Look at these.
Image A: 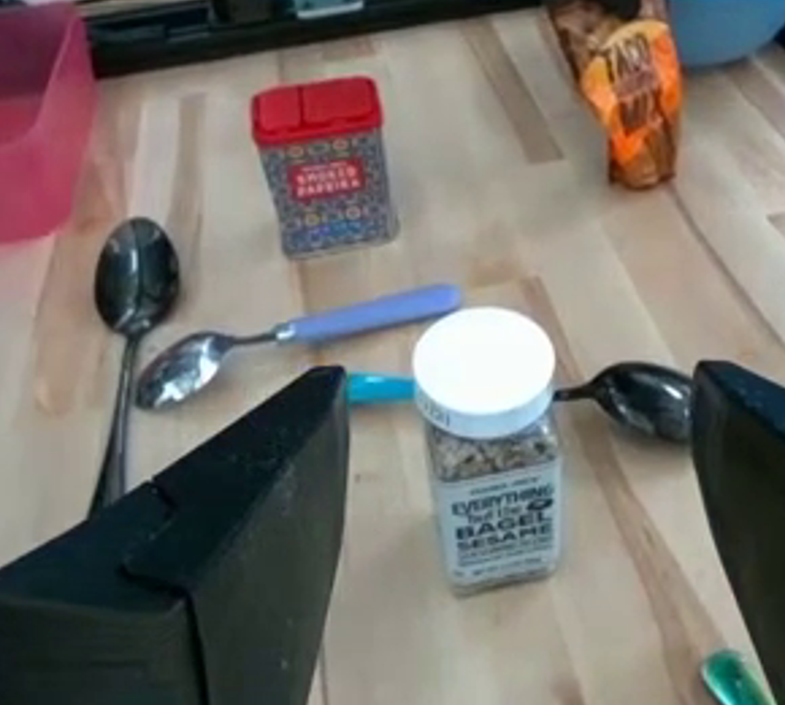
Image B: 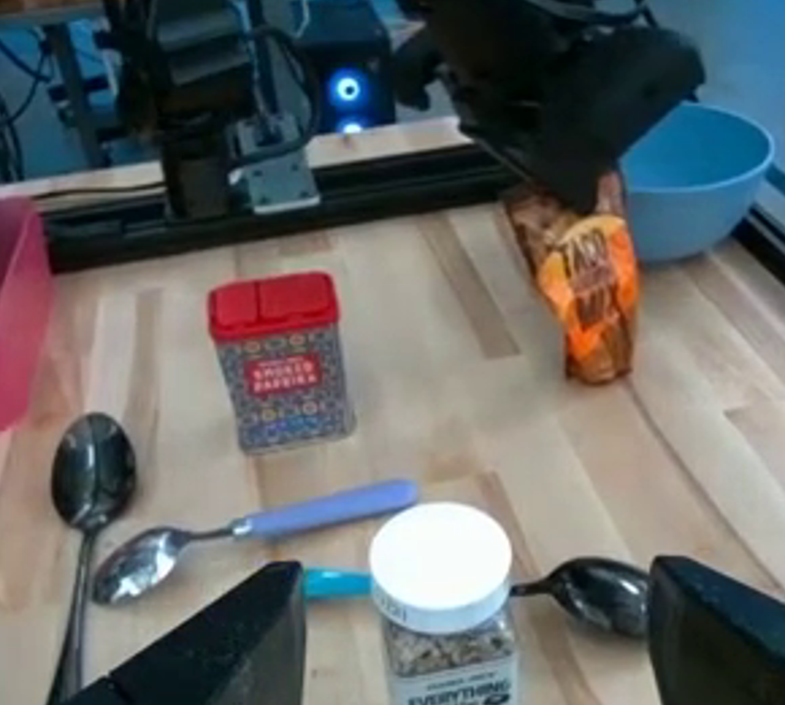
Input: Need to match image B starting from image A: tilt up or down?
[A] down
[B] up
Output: B
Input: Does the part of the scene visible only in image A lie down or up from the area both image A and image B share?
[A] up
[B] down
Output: B
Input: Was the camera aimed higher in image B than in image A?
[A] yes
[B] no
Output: A
